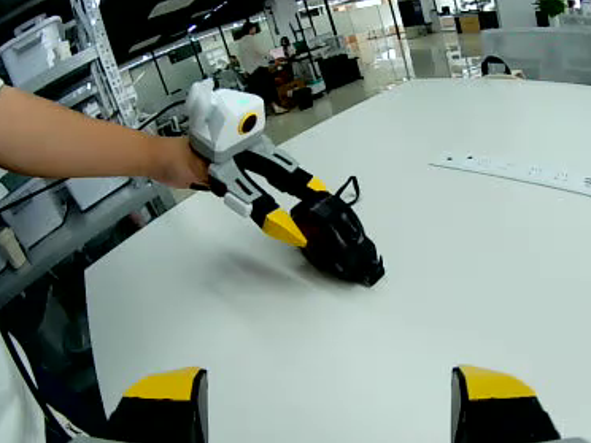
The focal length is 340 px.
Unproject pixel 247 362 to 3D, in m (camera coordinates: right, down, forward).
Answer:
(-0.049, 0.135, 0.300)

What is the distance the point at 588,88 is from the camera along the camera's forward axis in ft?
1.944

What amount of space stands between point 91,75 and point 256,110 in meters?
1.386

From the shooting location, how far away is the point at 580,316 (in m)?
0.198

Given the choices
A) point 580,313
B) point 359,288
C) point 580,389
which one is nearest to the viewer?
point 580,389

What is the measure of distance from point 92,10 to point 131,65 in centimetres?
518.2

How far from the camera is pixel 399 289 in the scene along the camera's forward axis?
0.314 m

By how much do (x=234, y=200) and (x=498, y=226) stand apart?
0.968ft

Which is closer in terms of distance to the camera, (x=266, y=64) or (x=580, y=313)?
(x=580, y=313)

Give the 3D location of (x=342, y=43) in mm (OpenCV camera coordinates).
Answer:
(716, -2943, 4978)

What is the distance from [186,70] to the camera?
541.8 cm

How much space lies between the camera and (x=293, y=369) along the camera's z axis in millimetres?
278

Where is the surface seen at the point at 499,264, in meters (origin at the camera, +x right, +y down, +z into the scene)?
(0.200, 0.044, 0.287)

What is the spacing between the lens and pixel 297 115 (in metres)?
4.207

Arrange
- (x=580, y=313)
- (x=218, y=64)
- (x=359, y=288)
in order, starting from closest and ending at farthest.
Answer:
(x=580, y=313) < (x=359, y=288) < (x=218, y=64)

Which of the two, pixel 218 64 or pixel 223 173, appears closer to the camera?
pixel 223 173

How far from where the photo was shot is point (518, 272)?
26.8 centimetres

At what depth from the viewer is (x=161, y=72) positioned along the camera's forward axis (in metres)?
5.240

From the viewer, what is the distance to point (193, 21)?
505.2 centimetres

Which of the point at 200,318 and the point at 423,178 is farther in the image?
the point at 423,178

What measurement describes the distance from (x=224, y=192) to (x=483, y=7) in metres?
6.071

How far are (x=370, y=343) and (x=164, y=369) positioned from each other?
0.222m

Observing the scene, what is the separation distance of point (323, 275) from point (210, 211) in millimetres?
340
